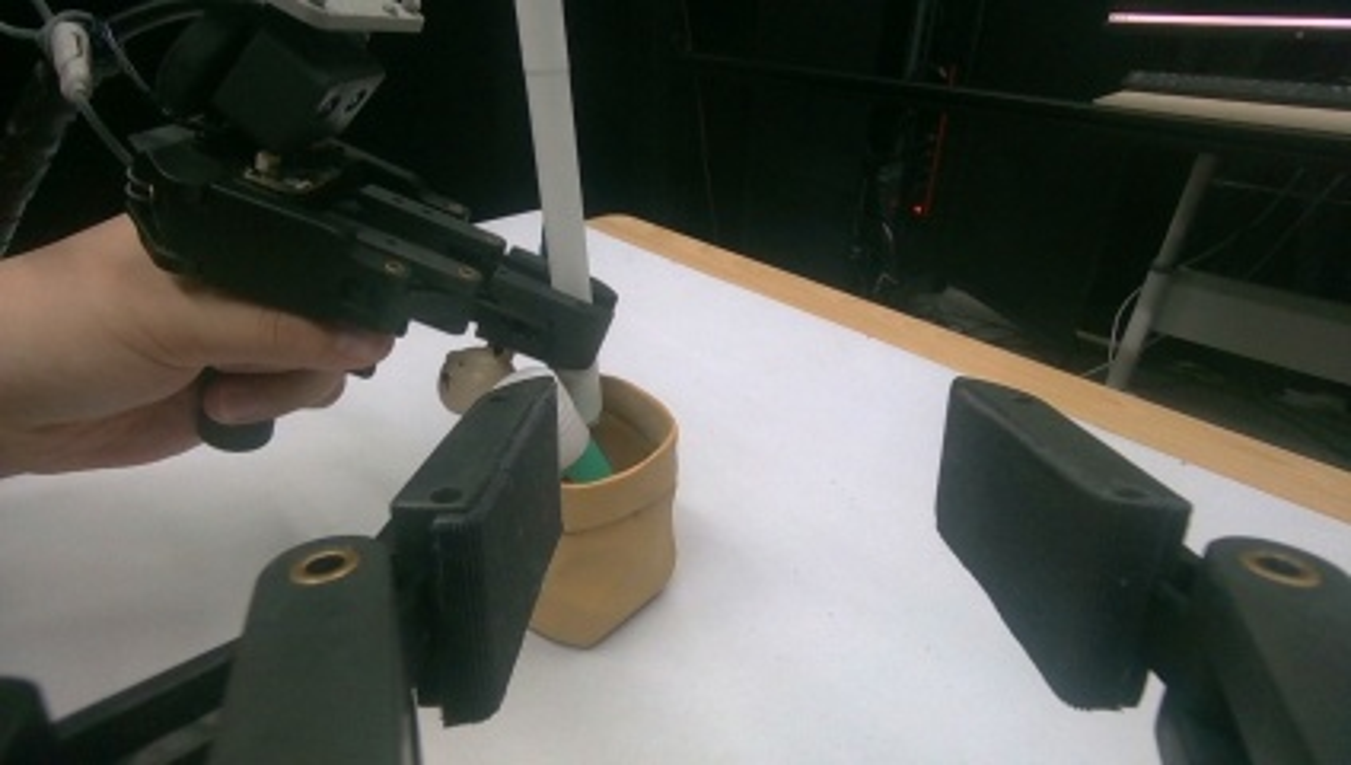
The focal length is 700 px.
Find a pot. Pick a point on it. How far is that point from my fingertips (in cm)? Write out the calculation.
Where the fingertips would meet: pixel (731, 423), depth ≈ 11.2 cm
Pot: pixel (619, 517), depth ≈ 23.1 cm
Ahead = object depth − fingertip depth = 23.1 − 11.2 = 11.9 cm
Right of the fingertips ≈ -2.8 cm
Down from the fingertips ≈ 3.9 cm
Total distance = √(ahead² + right² + down²) = √(11.9² + (-2.8)² + 3.9²) = 12.8 cm
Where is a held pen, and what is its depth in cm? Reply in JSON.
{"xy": [556, 145], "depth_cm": 20.4}
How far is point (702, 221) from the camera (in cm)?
168.5
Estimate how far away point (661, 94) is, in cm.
151.0
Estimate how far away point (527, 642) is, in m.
0.26
